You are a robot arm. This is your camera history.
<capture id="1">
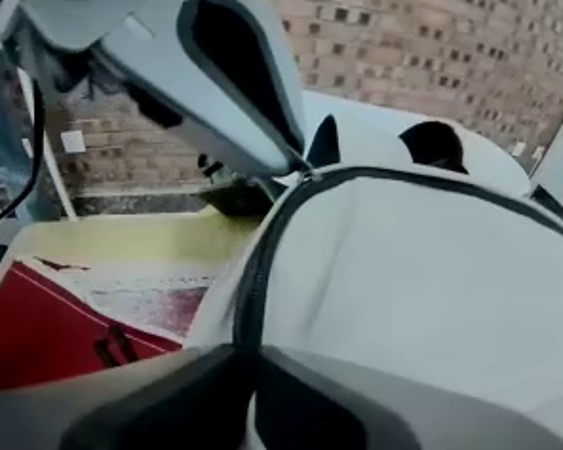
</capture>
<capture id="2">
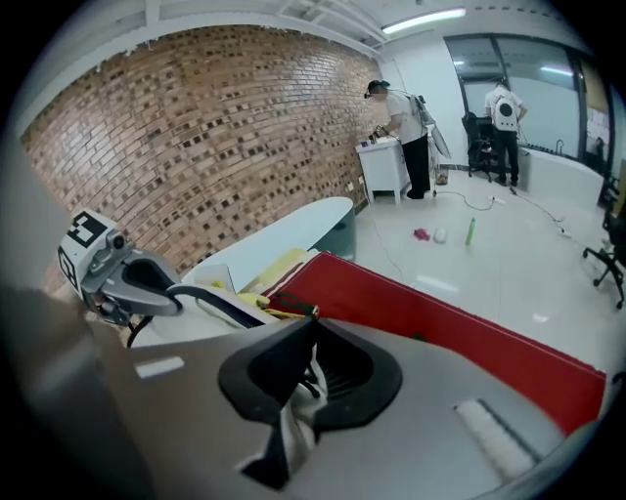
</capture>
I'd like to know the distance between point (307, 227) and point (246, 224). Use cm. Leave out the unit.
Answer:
48.2
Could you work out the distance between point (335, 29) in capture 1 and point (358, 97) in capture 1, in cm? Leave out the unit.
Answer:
29.4
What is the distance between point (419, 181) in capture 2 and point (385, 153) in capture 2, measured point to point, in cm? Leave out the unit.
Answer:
59.1
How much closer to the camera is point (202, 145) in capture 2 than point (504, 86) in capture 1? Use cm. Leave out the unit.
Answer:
44.7
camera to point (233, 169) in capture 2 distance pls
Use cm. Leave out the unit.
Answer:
90.4
